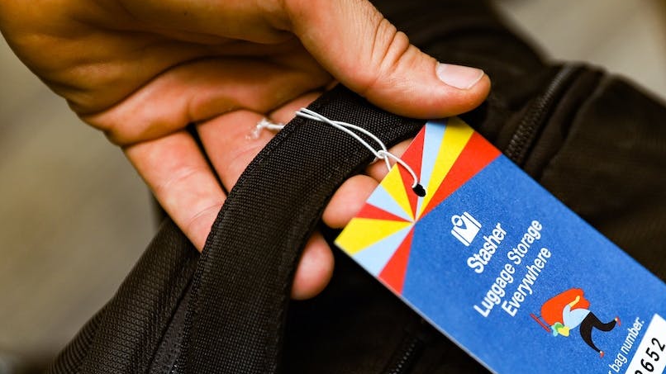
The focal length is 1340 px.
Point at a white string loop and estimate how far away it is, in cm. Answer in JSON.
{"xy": [359, 138], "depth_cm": 42.7}
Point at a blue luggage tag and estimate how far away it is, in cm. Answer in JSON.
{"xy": [529, 289], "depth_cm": 41.6}
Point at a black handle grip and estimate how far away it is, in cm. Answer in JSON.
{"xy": [259, 285], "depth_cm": 41.0}
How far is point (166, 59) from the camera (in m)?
0.491
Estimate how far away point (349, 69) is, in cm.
44.0
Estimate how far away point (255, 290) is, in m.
0.409
